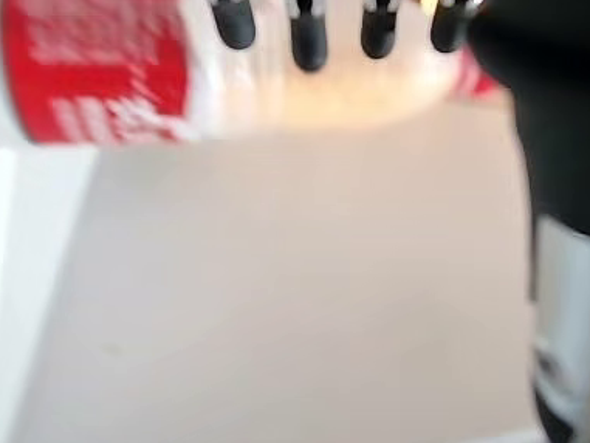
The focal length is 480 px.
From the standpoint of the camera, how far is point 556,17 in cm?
5.0

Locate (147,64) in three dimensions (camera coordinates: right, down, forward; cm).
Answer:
(-4.3, -4.7, 15.0)

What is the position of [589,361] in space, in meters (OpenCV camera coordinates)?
(0.047, 0.023, 0.074)

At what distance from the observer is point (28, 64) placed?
0.148 m

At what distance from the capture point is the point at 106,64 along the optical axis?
0.490 feet

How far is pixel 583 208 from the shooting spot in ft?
0.201

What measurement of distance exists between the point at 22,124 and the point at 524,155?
0.150m

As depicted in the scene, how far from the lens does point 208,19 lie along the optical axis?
0.481 ft

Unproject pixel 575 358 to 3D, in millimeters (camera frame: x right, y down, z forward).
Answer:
(46, 23, 76)

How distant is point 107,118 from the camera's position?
158 millimetres

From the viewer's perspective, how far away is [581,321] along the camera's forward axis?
71 millimetres

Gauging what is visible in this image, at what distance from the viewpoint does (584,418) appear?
81 mm

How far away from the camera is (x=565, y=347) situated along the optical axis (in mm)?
76

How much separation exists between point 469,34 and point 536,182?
0.077 feet
